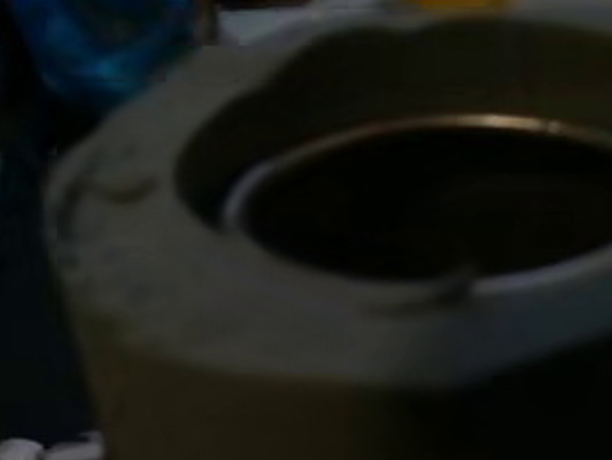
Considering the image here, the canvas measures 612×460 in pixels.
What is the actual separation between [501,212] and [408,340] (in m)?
0.04

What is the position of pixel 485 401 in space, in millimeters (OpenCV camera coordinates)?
(10, 10, 51)

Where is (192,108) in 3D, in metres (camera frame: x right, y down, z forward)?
(-0.009, -0.010, 0.078)

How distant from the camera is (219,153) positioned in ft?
0.25

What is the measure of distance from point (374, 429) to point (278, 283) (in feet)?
0.04

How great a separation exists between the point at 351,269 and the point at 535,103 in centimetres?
2.3

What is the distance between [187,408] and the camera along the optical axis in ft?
0.18

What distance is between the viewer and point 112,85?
1.55 meters

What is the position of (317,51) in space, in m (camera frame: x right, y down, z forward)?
(0.001, -0.016, 0.087)

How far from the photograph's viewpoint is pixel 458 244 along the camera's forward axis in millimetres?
88

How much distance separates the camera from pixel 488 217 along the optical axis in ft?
0.28

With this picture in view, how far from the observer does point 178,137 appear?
7.4 cm

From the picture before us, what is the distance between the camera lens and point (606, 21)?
81 mm

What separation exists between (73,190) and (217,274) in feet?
0.06

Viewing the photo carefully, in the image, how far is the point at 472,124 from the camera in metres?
0.08

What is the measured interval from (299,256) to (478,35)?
0.03 m

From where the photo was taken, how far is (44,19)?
5.093 feet
